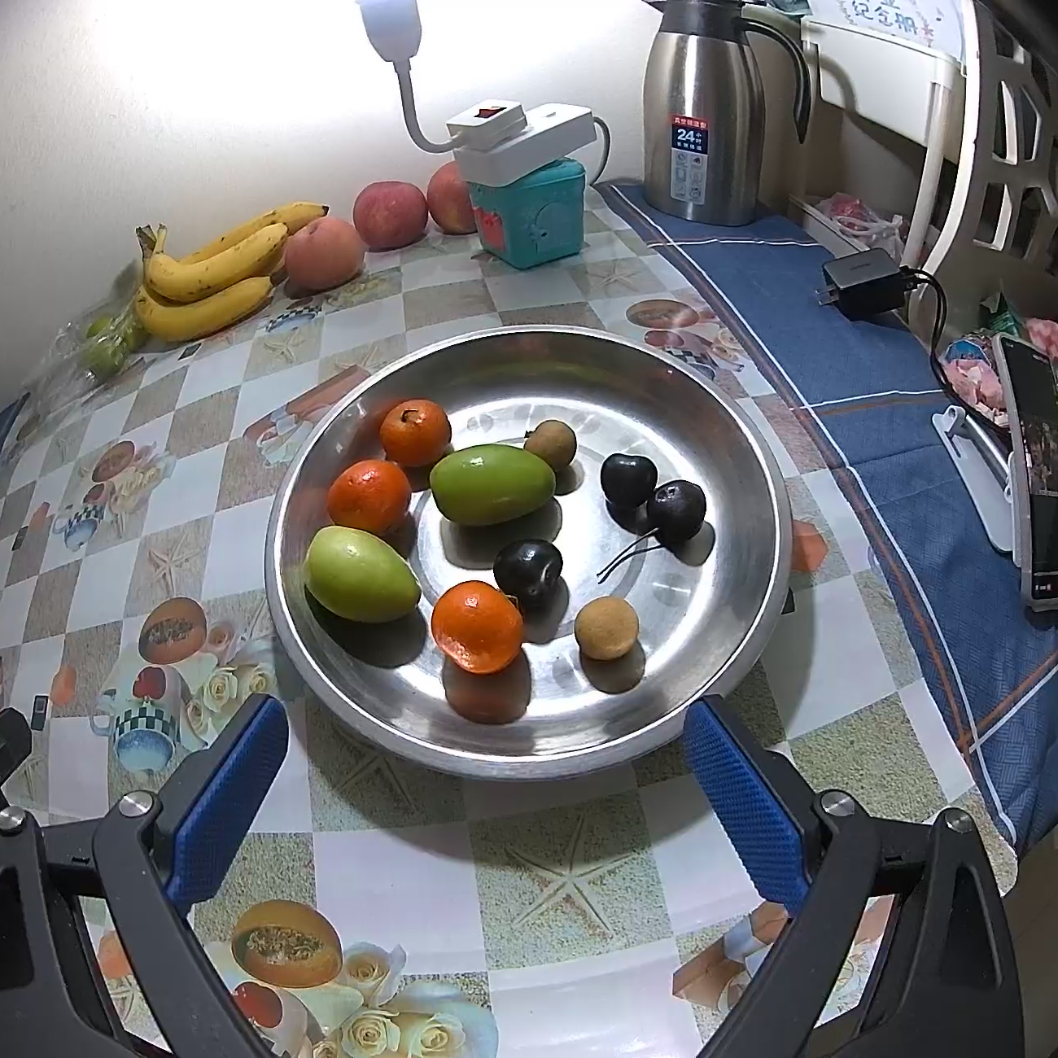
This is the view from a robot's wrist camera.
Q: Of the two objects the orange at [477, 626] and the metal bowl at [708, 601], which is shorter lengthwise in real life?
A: orange
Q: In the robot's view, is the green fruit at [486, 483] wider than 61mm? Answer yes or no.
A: no
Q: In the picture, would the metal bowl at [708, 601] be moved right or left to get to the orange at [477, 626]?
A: left
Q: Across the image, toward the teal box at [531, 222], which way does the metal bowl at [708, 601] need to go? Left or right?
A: left
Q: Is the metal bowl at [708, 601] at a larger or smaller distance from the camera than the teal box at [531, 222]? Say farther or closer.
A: closer
